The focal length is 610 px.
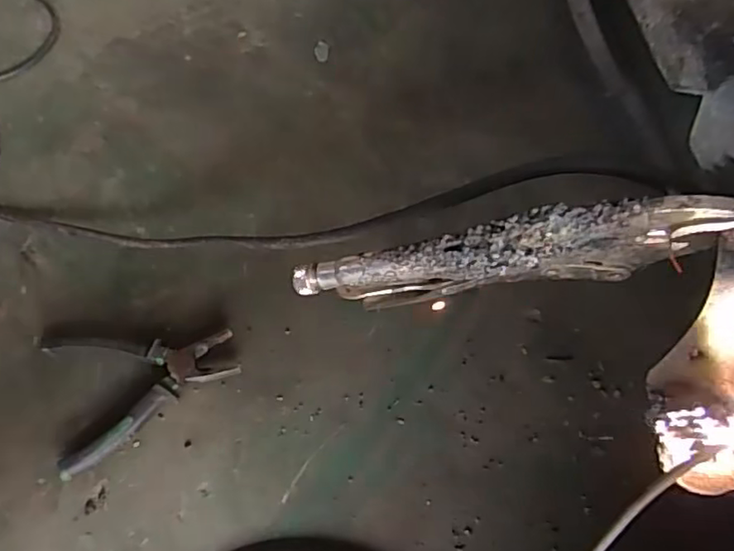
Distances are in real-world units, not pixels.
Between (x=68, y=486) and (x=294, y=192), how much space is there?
345 millimetres

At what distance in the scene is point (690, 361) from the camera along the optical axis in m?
0.275

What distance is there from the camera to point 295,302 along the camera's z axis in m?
0.560

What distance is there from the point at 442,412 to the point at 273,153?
0.324 metres

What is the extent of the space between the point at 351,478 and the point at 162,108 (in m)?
0.444

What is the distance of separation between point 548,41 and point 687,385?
0.514 meters

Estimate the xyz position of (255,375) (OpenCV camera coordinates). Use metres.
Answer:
(-0.100, 0.089, 0.532)

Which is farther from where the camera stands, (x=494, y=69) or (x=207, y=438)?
(x=494, y=69)

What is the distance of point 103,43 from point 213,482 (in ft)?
1.715

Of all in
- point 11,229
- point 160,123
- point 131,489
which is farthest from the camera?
point 160,123

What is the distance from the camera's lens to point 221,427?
51.1 cm

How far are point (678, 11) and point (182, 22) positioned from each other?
590 mm

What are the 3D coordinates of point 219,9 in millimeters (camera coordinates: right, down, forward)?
(-176, -314, 733)

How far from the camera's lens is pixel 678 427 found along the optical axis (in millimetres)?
268

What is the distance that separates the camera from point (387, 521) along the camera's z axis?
47.8 centimetres

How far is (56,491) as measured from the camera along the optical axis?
0.477 metres

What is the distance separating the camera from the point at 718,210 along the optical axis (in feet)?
0.820

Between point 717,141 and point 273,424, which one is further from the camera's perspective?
point 273,424

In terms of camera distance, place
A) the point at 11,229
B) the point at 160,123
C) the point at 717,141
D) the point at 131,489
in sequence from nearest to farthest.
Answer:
the point at 717,141 → the point at 131,489 → the point at 11,229 → the point at 160,123

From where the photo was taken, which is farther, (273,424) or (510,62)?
(510,62)

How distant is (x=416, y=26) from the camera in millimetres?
736

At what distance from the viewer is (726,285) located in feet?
0.851

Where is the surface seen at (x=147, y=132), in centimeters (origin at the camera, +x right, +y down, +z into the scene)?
(-23.5, -15.2, 65.0)
